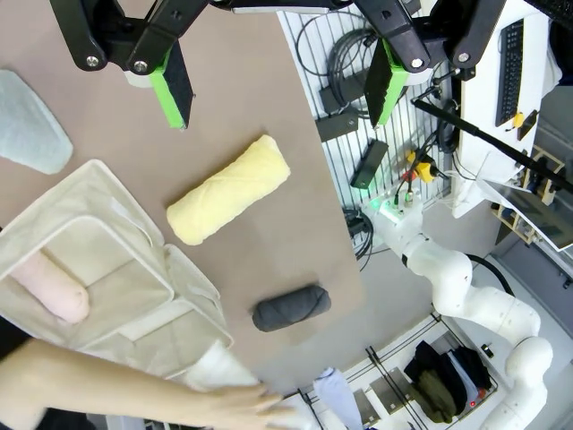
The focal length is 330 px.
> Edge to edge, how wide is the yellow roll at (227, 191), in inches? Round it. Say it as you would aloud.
three inches
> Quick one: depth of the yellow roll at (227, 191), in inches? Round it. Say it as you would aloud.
twenty inches
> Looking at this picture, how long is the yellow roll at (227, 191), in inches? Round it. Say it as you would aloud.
nine inches
